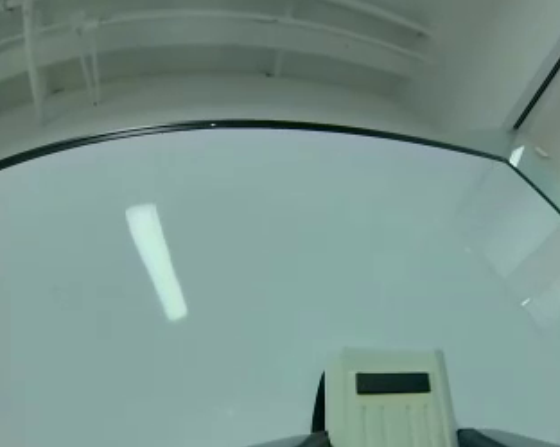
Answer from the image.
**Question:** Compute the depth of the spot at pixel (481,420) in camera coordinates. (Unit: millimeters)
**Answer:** 93

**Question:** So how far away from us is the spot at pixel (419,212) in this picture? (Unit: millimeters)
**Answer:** 237

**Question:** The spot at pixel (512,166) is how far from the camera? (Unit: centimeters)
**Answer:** 45.3

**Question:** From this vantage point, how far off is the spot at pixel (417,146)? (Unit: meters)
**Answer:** 0.369

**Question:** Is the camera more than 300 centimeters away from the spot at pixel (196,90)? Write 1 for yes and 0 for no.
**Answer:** 0

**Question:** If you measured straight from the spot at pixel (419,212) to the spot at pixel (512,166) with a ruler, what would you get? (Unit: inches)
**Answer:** 16.9

